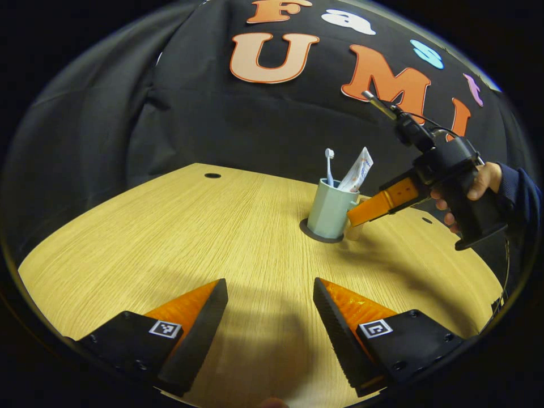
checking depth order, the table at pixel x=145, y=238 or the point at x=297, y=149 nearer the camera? table at pixel x=145, y=238
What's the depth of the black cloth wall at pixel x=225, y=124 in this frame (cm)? 60.1
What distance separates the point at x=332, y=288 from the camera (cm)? 12.4
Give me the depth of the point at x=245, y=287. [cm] 19.4
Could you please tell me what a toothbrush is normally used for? Cleaning teeth.
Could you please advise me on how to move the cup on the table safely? Please keep it upright and move it gently so that nothing inside falls out.
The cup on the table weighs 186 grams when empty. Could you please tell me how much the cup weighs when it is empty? The cup weighs 186 grams when empty.
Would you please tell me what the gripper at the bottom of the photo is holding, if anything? The gripper at the bottom of the photo is open and isn't holding anything.
